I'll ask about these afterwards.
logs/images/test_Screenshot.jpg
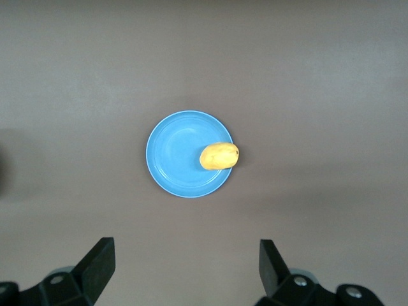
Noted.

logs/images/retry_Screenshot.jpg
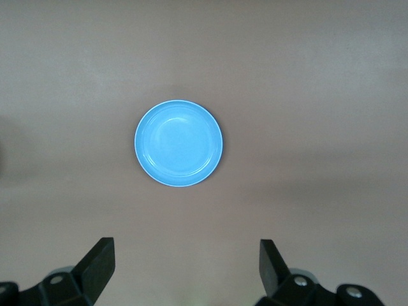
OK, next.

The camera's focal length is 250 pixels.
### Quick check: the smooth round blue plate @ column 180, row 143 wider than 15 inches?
No

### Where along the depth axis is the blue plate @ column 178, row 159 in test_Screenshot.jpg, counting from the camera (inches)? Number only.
22.8

